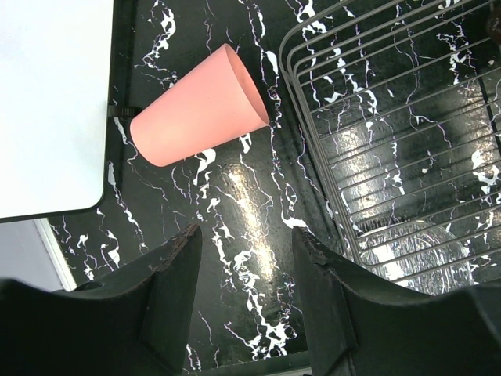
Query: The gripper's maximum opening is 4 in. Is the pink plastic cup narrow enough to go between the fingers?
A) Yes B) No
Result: A)
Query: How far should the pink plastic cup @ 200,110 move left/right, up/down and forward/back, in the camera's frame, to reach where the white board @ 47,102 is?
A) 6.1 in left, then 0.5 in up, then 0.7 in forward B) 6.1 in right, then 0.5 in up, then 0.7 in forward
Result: A)
